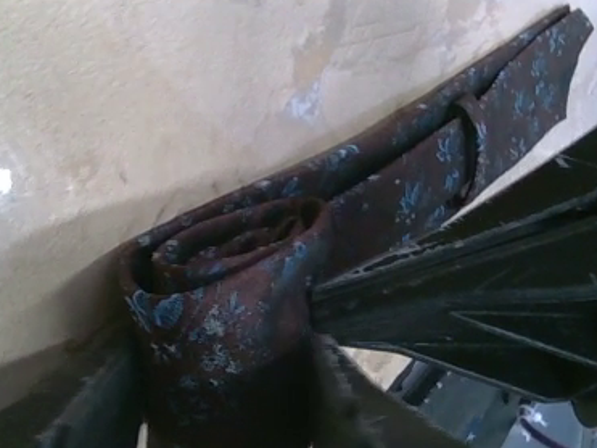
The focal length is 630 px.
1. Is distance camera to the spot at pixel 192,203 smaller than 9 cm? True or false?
false
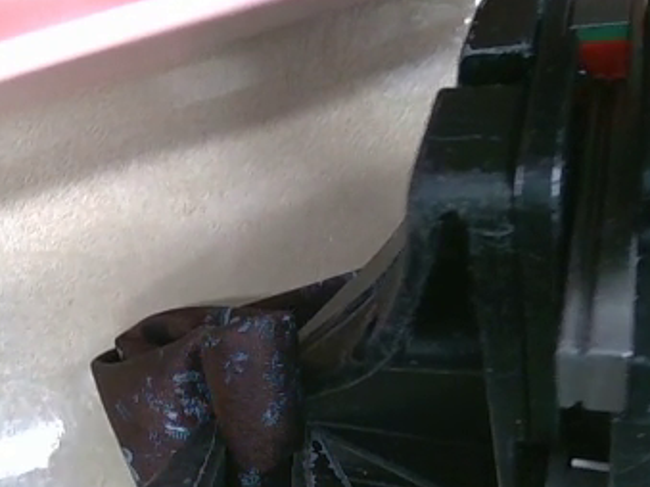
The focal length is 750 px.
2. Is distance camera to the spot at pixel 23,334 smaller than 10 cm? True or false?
false
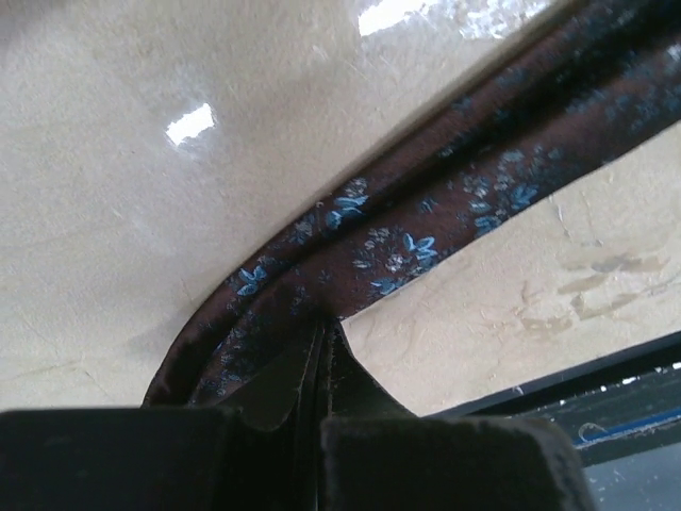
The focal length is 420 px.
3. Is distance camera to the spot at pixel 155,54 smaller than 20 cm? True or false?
true
